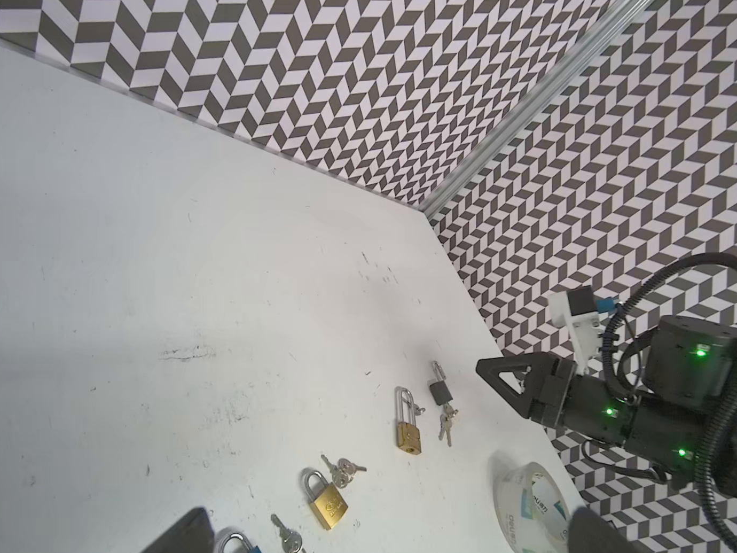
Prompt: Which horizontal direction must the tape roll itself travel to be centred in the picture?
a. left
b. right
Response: a

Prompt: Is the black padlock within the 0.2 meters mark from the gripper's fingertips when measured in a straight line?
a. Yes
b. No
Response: b

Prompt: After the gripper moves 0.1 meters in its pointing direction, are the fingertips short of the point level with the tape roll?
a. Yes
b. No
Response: a

